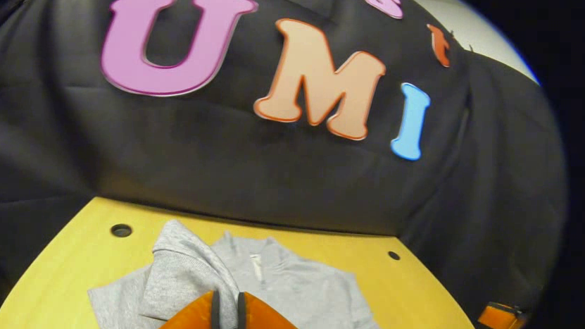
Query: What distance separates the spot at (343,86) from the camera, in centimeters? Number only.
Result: 51.2
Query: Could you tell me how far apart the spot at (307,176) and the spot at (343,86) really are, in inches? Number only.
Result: 10.7
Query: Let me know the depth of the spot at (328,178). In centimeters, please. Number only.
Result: 58.8
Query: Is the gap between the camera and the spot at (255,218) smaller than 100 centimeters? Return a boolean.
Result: True
